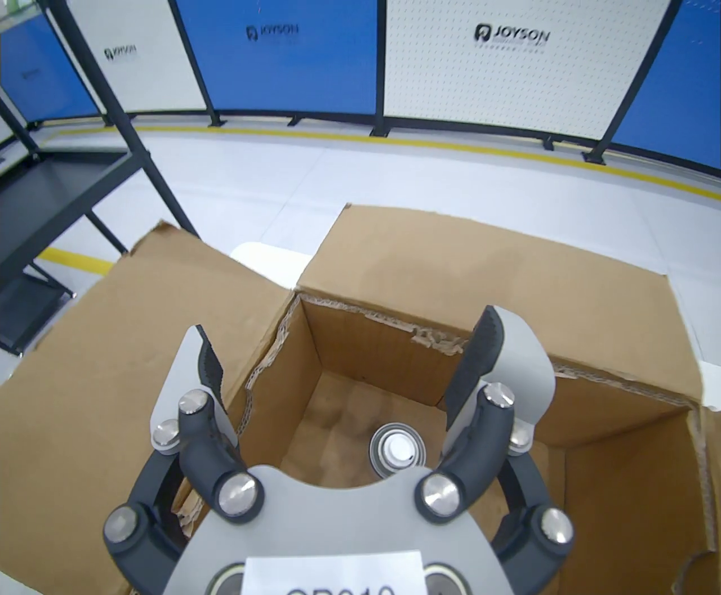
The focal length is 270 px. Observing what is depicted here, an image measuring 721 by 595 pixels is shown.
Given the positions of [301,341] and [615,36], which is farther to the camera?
[615,36]

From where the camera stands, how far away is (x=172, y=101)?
2252 millimetres

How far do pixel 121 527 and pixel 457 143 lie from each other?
226.9cm

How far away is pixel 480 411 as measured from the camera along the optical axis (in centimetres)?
7.6

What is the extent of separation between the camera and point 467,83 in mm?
1637

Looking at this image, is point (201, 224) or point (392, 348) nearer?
point (392, 348)

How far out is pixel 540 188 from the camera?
1.524 metres

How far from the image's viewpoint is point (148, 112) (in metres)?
2.401

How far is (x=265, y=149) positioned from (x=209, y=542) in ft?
7.683

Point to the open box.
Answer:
(479, 264)

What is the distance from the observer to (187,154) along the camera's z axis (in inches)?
80.49

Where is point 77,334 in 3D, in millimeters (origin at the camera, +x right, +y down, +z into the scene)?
(-184, 24, 178)

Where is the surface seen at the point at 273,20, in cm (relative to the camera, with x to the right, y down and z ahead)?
(-50.1, -183.3, 164.3)

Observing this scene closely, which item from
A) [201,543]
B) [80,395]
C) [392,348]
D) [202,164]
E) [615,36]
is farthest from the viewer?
[202,164]

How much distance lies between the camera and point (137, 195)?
67.56 inches

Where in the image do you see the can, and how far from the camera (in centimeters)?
[395, 449], 20.6 centimeters

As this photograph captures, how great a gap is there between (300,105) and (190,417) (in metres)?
2.527

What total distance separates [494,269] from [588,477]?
0.217 m

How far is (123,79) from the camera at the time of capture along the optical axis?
2.153m
